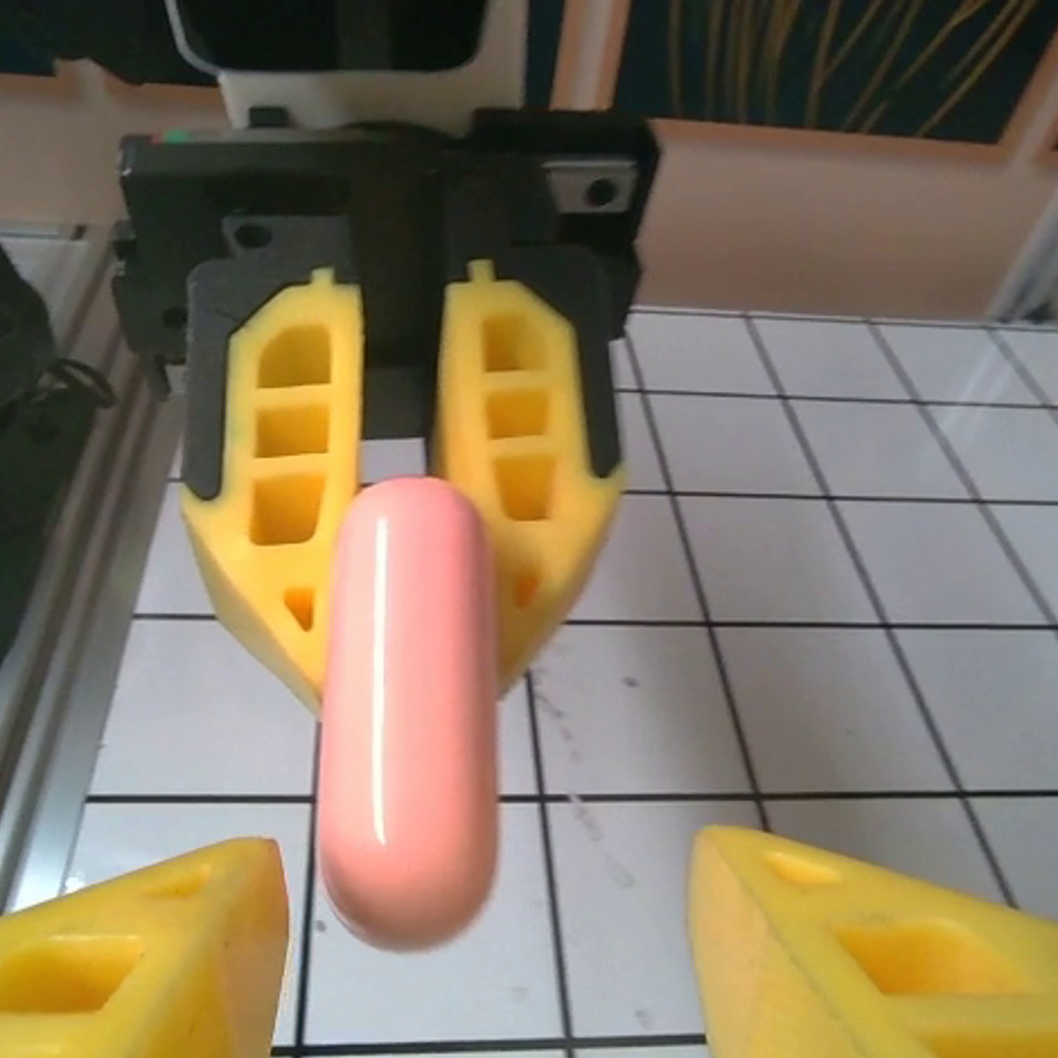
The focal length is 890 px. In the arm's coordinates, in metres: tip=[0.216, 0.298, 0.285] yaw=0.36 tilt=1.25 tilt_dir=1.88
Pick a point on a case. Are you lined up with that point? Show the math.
Case: pixel (402, 723)
Where the gripper would land if lowered vertically: (481, 887)
Gap right in the picture: about -0.010 m
Gap up in the picture: about 0.014 m
Picture right, in the arm's axes = (cos(yaw), sin(yaw)) = (cos(0.36), sin(0.36)) = (0.936, 0.352)
Picture up, in the arm's axes = (-sin(yaw), cos(yaw)) = (-0.352, 0.936)
Move = gap right * picture right + gap up * picture up = -0.010 * (0.936, 0.352) + 0.014 * (-0.352, 0.936) = (-0.014, 0.010) m
New position = tip + move = (0.216, 0.298) + (-0.014, 0.010) = (0.202, 0.308) m
Distance to move = sqrt((-0.014)^2 + 0.010^2) = 0.017 m
Lined up (within 0.02 m)? 0.017 < 0.02, so yes
